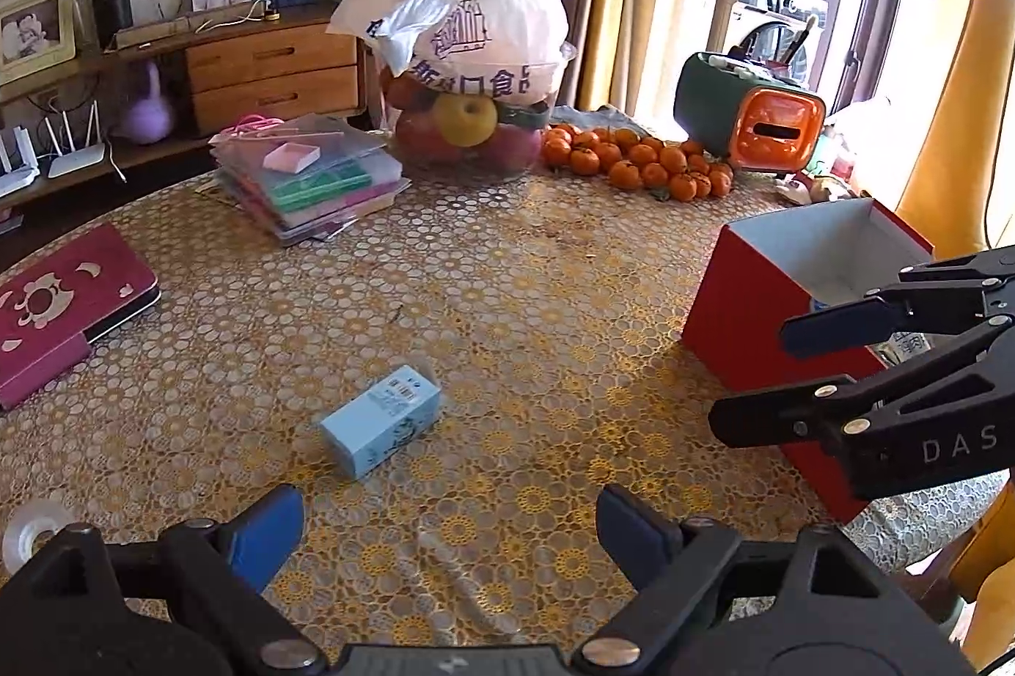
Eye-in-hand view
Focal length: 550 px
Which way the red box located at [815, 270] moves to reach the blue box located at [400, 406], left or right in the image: left.
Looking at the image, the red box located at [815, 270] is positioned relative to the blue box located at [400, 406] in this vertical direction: up.
